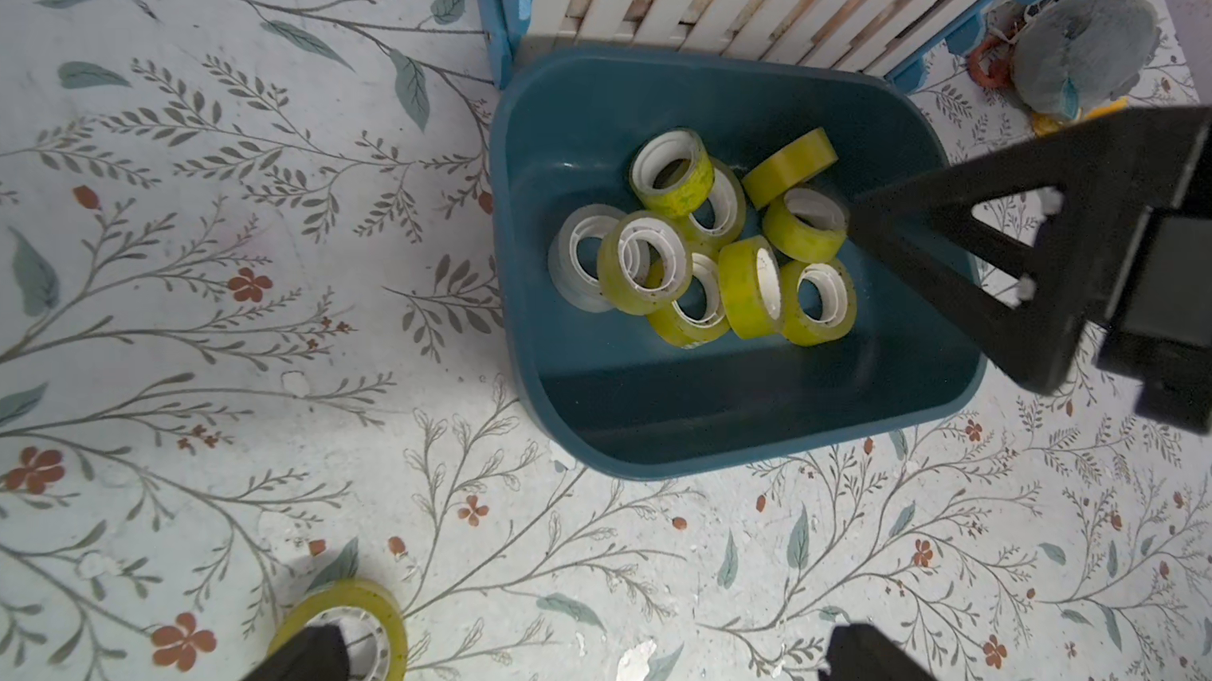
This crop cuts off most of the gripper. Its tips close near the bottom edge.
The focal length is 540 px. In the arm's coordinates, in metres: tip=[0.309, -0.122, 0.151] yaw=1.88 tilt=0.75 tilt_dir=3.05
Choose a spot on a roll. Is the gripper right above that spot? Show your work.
Roll: at (747, 264)
Where the gripper would land: (485, 546)
Gap right in the image ≈ 0.116 m
Gap up in the image ≈ 0.124 m
Image right, in the arm's axes = (cos(yaw), sin(yaw)) = (cos(1.88), sin(1.88)) = (-0.304, 0.953)
Image up, in the arm's axes = (-sin(yaw), cos(yaw)) = (-0.953, -0.304)
Move = gap right · image right + gap up · image up = 0.116 · (-0.304, 0.953) + 0.124 · (-0.953, -0.304) = (-0.153, 0.073) m
Target = tip + move = (0.309, -0.122) + (-0.153, 0.073) = (0.156, -0.049) m
Distance to move = √((-0.153)² + 0.073²) = 0.170 m
Lined up (within 0.02 m)? 0.170 ≥ 0.02, so no
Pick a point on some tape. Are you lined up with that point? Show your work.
Tape: at (806, 158)
Where the gripper would land: (485, 546)
Gap right in the image ≈ 0.152 m
Gap up in the image ≈ 0.181 m
Image right, in the arm's axes = (cos(yaw), sin(yaw)) = (cos(1.88), sin(1.88)) = (-0.304, 0.953)
Image up, in the arm's axes = (-sin(yaw), cos(yaw)) = (-0.953, -0.304)
Move = gap right · image right + gap up · image up = 0.152 · (-0.304, 0.953) + 0.181 · (-0.953, -0.304) = (-0.219, 0.090) m
Target = tip + move = (0.309, -0.122) + (-0.219, 0.090) = (0.090, -0.032) m
Distance to move = √((-0.219)² + 0.090²) = 0.237 m
Lined up (within 0.02 m)? 0.237 ≥ 0.02, so no
